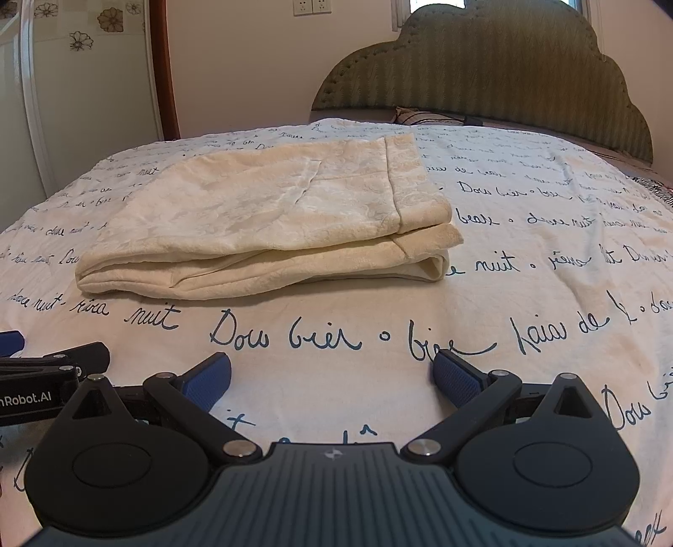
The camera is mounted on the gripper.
Q1. How far does point (412, 111) sit from point (558, 264)? I need it in millimetres. Just the number.
A1. 1268

Q2. What depth does the camera see the towel @ (269, 211) at? I need it in millimetres. Just the number.
A2. 208

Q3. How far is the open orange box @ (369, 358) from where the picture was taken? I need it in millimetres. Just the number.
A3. not visible

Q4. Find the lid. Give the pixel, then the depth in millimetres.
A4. no lid visible

